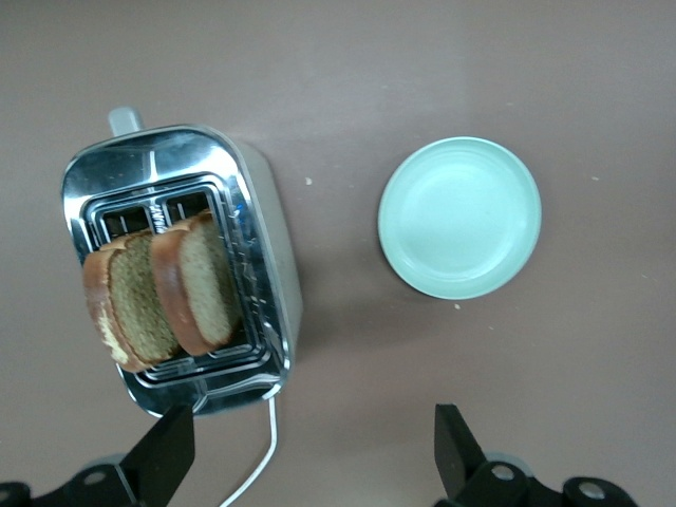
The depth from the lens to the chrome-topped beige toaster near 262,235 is 34.0 cm.
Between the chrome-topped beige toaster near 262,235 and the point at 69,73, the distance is 34.3 cm.
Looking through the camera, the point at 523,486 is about 9.9 cm away.
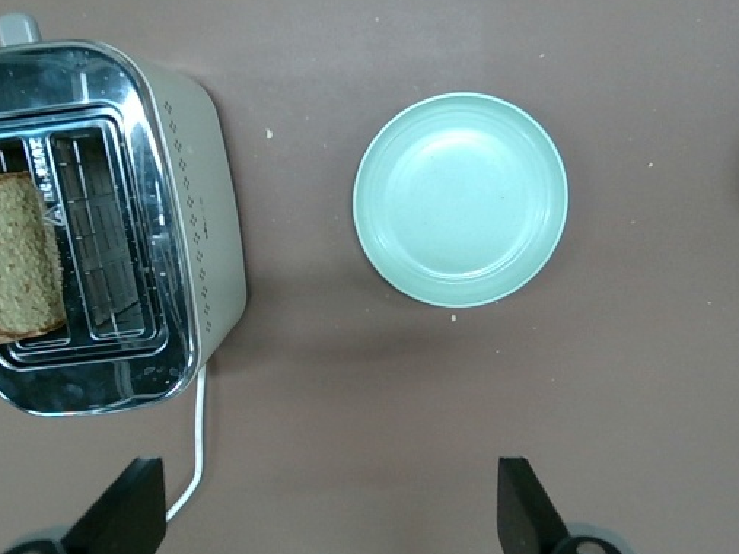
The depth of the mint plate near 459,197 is 53.4 cm.
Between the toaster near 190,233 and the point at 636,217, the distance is 41.4 cm.
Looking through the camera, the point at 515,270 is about 53.9 cm away.
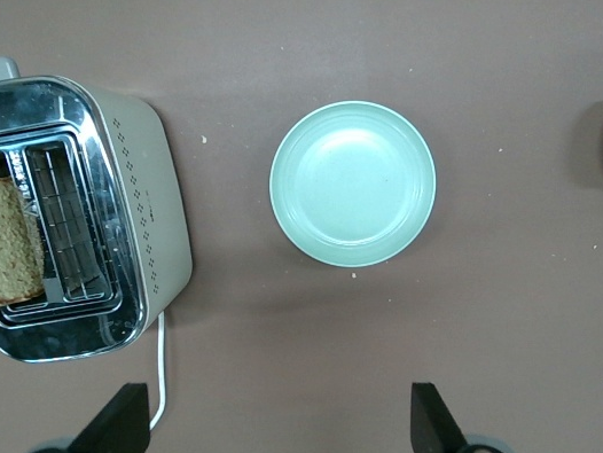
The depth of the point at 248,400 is 60.6 cm.
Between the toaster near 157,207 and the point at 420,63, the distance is 34.4 cm.
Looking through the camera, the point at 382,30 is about 51.9 cm away.
